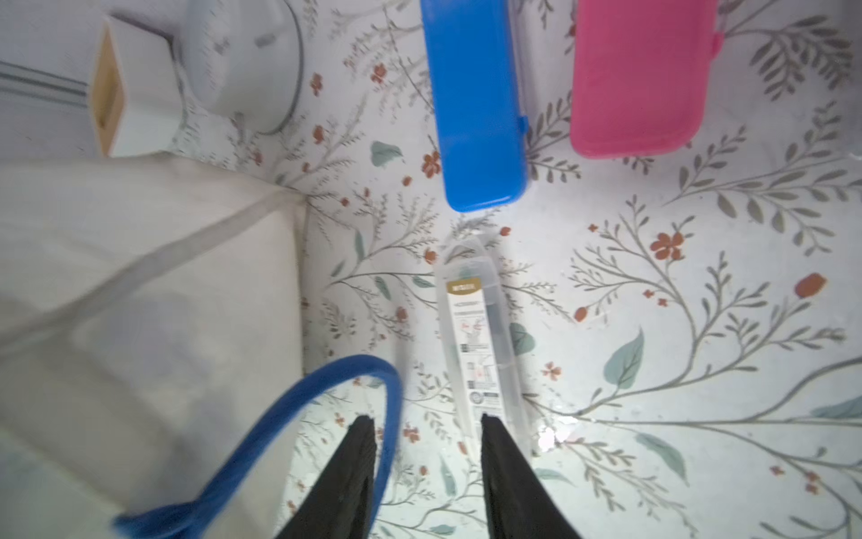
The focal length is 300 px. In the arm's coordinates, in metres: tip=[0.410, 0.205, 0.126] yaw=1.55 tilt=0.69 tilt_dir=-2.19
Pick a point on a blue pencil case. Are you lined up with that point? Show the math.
Blue pencil case: at (480, 103)
Spot straight below the gripper: (531, 337)
Error right in the picture: about -0.028 m
Error up in the picture: about 0.129 m
Picture right, in the arm's axes = (cos(yaw), sin(yaw)) = (cos(1.55), sin(1.55)) = (0.021, 1.000)
Picture up, in the arm's axes = (-sin(yaw), cos(yaw)) = (-1.000, 0.021)
Move = error right * picture right + error up * picture up = -0.028 * (0.021, 1.000) + 0.129 * (-1.000, 0.021) = (-0.130, -0.025) m
Target = tip + move = (0.410, 0.205) + (-0.130, -0.025) = (0.280, 0.180) m
Distance to move = sqrt((-0.130)^2 + (-0.025)^2) = 0.132 m
Lined up (within 0.02 m)? 0.132 >= 0.02, so no
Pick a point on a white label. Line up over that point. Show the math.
White label: at (476, 337)
Spot straight below the gripper: (531, 337)
Error right in the picture: about -0.028 m
Error up in the picture: about -0.001 m
Picture right, in the arm's axes = (cos(yaw), sin(yaw)) = (cos(1.55), sin(1.55)) = (0.021, 1.000)
Picture up, in the arm's axes = (-sin(yaw), cos(yaw)) = (-1.000, 0.021)
Move = error right * picture right + error up * picture up = -0.028 * (0.021, 1.000) + (-0.001) * (-1.000, 0.021) = (0.000, -0.028) m
Target = tip + move = (0.410, 0.205) + (0.000, -0.028) = (0.410, 0.177) m
Distance to move = sqrt(0.000^2 + (-0.028)^2) = 0.028 m
Already lined up (within 0.02 m)? 0.028 >= 0.02, so no
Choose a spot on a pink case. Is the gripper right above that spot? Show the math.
Pink case: at (644, 78)
Spot straight below the gripper: (531, 337)
Error right in the picture: about 0.049 m
Error up in the picture: about 0.123 m
Picture right, in the arm's axes = (cos(yaw), sin(yaw)) = (cos(1.55), sin(1.55)) = (0.021, 1.000)
Picture up, in the arm's axes = (-sin(yaw), cos(yaw)) = (-1.000, 0.021)
Move = error right * picture right + error up * picture up = 0.049 * (0.021, 1.000) + 0.123 * (-1.000, 0.021) = (-0.122, 0.052) m
Target = tip + move = (0.410, 0.205) + (-0.122, 0.052) = (0.288, 0.257) m
Distance to move = sqrt((-0.122)^2 + 0.052^2) = 0.133 m
Lined up (within 0.02 m)? 0.133 >= 0.02, so no
